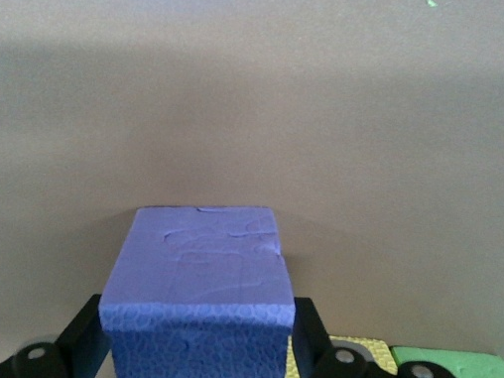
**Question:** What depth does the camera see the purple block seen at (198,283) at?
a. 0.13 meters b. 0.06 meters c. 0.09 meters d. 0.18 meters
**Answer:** a

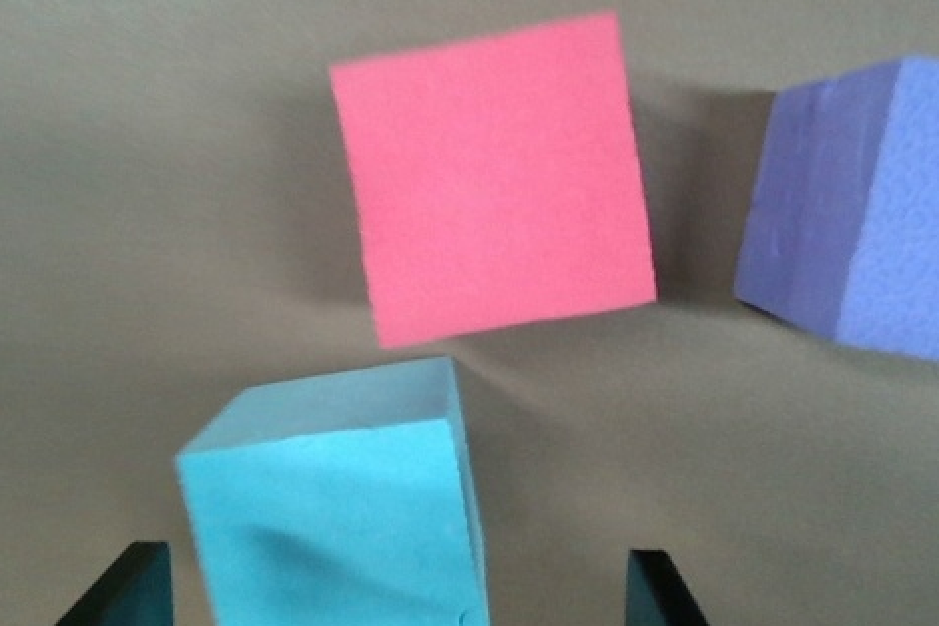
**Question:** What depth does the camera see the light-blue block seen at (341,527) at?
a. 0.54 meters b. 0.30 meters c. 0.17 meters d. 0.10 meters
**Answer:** c

